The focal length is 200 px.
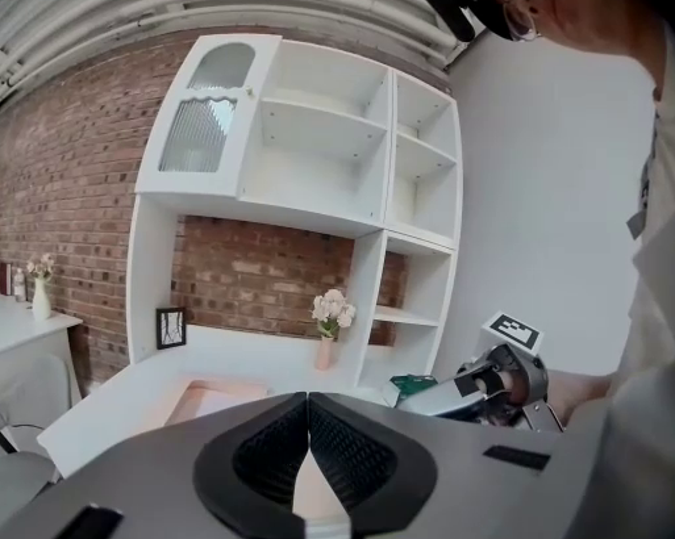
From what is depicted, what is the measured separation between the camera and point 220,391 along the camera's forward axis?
39.4cm

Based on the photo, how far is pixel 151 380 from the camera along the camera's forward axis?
343 millimetres

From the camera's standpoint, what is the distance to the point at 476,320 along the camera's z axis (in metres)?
0.840

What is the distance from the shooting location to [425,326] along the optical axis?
0.698m

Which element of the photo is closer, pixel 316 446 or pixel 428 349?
pixel 316 446

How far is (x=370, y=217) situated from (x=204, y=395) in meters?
0.691

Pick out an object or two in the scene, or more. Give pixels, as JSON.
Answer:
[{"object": "red brick wall", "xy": [61, 183]}]

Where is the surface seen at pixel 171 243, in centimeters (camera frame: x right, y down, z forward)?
(-59.8, -11.3, 58.2)

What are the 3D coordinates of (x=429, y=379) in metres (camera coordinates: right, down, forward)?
(0.306, 0.341, 0.559)

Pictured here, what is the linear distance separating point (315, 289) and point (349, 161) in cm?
55.5

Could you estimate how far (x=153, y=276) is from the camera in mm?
482

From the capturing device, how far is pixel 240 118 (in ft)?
1.433

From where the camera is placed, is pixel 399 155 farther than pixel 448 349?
No

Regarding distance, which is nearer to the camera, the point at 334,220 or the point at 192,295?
the point at 334,220

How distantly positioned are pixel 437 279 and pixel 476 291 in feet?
1.201

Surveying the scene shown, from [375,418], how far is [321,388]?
0.567m

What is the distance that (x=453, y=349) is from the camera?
3.018 feet

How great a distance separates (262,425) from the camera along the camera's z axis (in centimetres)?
6.0
